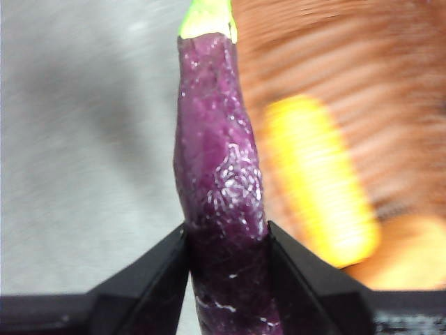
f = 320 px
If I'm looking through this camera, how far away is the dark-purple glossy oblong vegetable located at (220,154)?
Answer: Roughly 4.1 inches.
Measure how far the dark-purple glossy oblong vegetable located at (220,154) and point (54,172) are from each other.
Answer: Close to 11.1 inches.
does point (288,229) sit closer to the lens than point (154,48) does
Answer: yes
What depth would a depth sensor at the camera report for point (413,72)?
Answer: 12.1 inches.
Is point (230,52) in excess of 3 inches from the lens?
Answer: yes
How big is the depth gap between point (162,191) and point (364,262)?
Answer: 3.7 inches more distance.
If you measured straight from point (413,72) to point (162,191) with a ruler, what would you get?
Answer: It's about 11.2 inches.
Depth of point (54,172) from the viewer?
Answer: About 12.8 inches from the camera.
